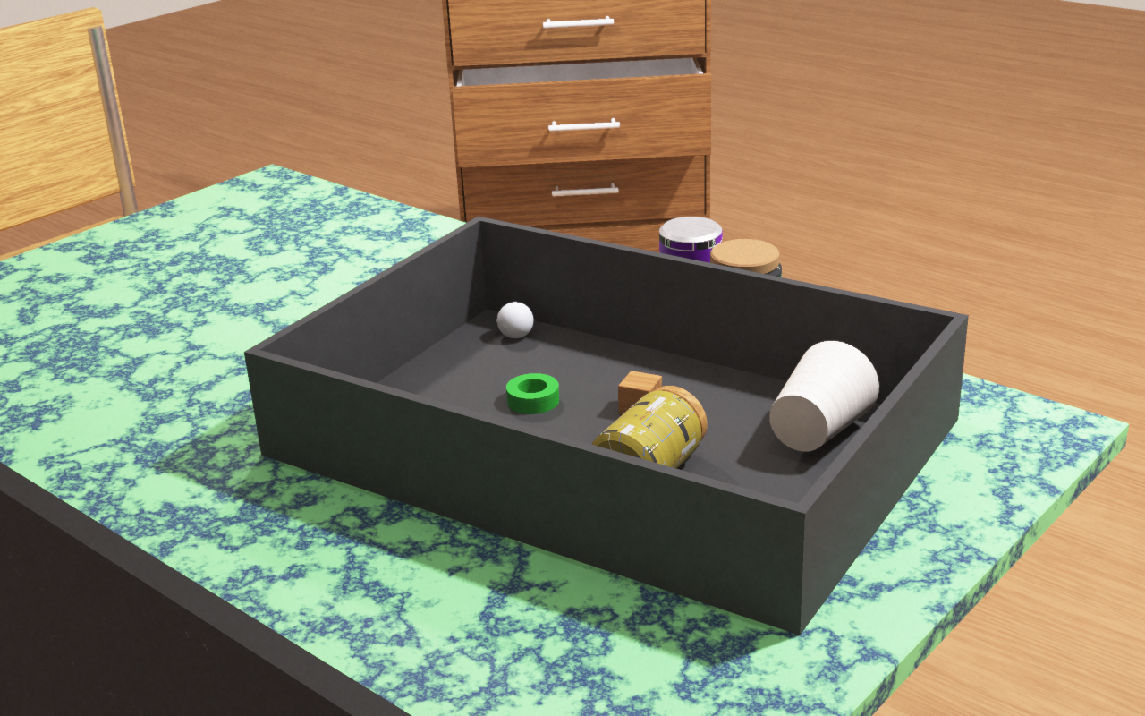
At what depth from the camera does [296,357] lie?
4.729ft

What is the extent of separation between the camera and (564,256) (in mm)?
1625

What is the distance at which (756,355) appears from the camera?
5.045 ft

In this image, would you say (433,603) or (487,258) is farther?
(487,258)

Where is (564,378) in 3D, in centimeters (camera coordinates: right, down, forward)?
(-0.9, 2.2, 155.8)

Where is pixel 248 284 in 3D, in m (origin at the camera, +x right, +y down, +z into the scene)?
(-0.424, -0.097, 1.831)

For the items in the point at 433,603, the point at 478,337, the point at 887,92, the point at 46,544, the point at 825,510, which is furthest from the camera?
the point at 887,92

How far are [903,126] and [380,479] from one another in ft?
10.970

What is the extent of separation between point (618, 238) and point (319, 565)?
168.2 cm

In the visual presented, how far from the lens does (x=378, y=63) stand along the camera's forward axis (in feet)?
17.272

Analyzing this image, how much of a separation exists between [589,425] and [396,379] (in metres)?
0.245

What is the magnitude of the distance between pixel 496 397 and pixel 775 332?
12.19 inches

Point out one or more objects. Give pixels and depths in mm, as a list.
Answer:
- cup (824, 396): 1354 mm

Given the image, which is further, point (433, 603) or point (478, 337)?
point (478, 337)

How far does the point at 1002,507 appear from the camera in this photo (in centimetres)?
130.4

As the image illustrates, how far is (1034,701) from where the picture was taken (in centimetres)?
204.3

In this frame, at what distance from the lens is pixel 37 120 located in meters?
2.479

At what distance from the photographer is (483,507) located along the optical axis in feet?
4.246
